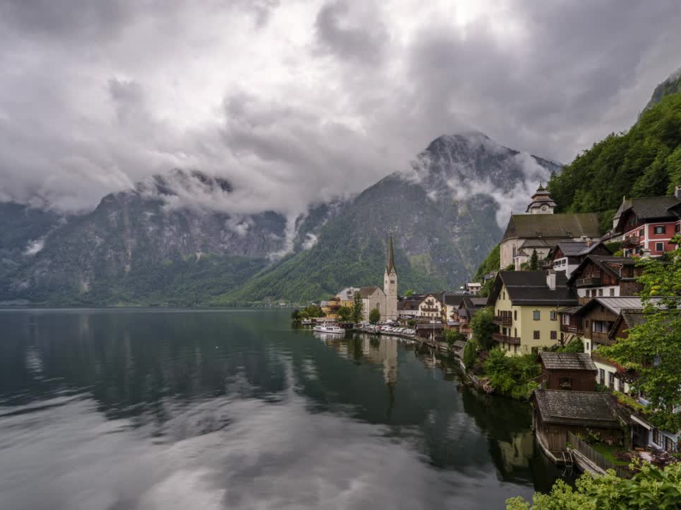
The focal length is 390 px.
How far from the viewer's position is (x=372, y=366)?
76244 mm

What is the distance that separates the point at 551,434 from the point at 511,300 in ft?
82.9

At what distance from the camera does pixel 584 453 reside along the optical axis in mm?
27364

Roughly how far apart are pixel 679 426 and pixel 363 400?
1630 inches

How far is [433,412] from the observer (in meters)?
46.5

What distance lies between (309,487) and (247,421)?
17.4 m

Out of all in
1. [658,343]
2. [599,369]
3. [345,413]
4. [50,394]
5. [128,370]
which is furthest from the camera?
[128,370]

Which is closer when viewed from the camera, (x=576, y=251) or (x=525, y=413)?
(x=525, y=413)

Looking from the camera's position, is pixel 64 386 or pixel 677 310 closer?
pixel 677 310

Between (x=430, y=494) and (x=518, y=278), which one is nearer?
(x=430, y=494)

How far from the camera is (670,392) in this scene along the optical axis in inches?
616

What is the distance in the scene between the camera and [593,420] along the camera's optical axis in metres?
29.4

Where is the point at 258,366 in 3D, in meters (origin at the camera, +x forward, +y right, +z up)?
(77.23, -15.76, -21.69)

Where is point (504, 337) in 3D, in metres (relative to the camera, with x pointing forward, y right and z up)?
(55.35, 23.58, -11.80)

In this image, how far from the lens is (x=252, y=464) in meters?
33.4

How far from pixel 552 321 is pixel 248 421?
40.2m

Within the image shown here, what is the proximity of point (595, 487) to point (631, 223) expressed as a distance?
72.5 meters

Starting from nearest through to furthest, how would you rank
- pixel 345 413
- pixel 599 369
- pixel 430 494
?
1. pixel 430 494
2. pixel 599 369
3. pixel 345 413

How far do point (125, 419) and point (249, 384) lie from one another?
19.5 metres

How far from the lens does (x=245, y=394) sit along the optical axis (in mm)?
56111

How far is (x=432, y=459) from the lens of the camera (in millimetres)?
33671

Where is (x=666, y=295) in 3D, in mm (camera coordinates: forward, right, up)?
(16865, 14477, -1803)

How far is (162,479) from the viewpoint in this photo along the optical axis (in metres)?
31.0
